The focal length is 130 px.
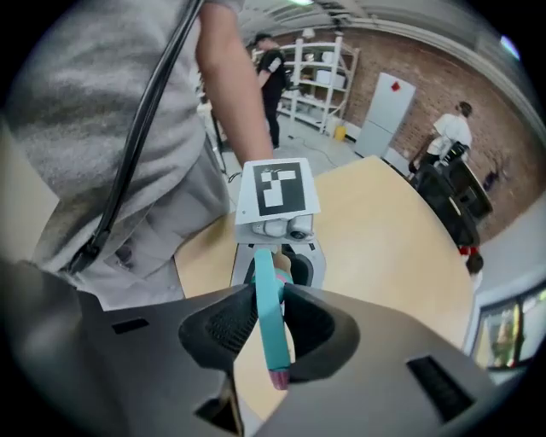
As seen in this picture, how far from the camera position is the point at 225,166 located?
1.61 meters

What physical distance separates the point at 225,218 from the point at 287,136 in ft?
7.73

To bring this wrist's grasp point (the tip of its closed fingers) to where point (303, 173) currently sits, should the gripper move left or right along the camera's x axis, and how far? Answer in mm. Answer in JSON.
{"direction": "right", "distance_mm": 42}

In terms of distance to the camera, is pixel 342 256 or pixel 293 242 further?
pixel 342 256

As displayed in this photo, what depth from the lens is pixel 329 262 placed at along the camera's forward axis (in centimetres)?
28.1

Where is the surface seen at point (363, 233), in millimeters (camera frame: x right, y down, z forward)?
(259, 41, 320)

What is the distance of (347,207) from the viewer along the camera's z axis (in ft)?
1.19

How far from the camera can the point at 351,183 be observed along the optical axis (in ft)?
1.37

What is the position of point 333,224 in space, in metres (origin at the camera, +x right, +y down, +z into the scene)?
(0.171, 0.016, 0.331)

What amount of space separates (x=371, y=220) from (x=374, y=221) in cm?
1.4

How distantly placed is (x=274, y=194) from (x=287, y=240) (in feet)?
0.20

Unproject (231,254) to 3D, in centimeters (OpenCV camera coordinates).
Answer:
(-9.5, 8.4, 29.1)

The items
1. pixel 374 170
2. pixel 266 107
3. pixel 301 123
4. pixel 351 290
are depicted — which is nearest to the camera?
pixel 351 290

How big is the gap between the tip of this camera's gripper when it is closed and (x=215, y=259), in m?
0.22

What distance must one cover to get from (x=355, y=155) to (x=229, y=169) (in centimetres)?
216.2

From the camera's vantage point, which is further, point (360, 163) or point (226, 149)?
point (226, 149)

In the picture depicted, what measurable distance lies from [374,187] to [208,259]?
0.61m

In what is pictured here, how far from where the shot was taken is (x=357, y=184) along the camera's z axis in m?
0.42

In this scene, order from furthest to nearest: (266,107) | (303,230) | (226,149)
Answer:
(226,149)
(266,107)
(303,230)

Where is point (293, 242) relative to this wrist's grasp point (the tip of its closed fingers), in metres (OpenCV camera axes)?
(0.035, -0.023, 0.053)

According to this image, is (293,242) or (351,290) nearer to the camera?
(293,242)

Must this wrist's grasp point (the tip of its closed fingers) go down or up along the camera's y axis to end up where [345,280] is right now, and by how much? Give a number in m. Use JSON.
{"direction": "down", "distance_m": 0.089}

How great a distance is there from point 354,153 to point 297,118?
5.609ft

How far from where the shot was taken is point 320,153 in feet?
6.19

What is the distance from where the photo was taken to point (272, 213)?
0.434 feet

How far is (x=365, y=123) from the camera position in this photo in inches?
61.21

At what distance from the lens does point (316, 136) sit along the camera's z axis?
221.1 centimetres
